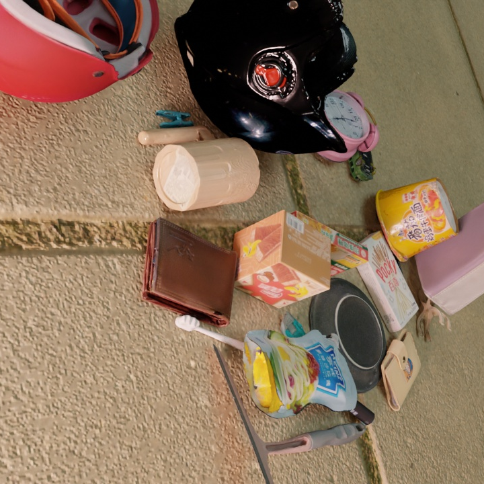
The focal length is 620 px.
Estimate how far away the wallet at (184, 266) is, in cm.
71.8
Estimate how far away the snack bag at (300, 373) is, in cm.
77.1
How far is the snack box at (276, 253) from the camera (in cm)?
79.4
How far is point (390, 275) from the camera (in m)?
1.025
